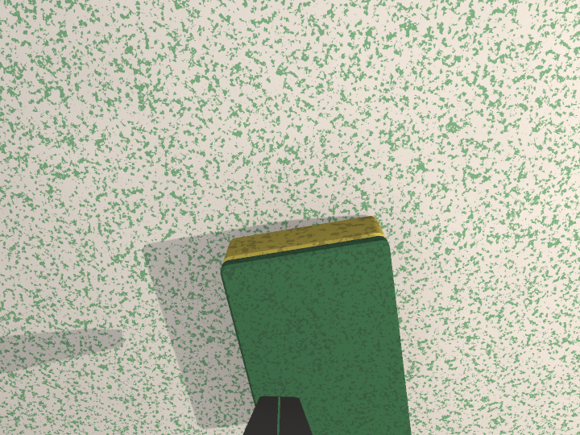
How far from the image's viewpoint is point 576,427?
217 mm

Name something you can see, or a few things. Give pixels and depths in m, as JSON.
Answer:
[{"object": "sponge", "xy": [321, 324], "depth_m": 0.166}]

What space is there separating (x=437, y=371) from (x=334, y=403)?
5.7 centimetres

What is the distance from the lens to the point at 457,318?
197 mm

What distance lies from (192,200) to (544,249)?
143 millimetres

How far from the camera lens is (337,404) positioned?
179 millimetres

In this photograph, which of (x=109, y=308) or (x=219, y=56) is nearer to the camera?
(x=219, y=56)

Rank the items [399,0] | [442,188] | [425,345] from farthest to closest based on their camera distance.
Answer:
[425,345] > [442,188] > [399,0]

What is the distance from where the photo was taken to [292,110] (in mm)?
167

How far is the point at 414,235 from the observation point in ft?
0.602

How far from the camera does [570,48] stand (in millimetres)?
159

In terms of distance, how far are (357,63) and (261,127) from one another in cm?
4.1

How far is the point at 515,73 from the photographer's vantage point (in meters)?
0.162

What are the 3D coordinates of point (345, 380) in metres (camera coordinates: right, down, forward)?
(0.021, 0.063, 0.175)

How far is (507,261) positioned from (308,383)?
95 mm

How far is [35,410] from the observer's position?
216 mm

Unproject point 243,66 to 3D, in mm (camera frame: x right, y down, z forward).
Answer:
(-16, -54, 162)

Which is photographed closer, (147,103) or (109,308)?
(147,103)
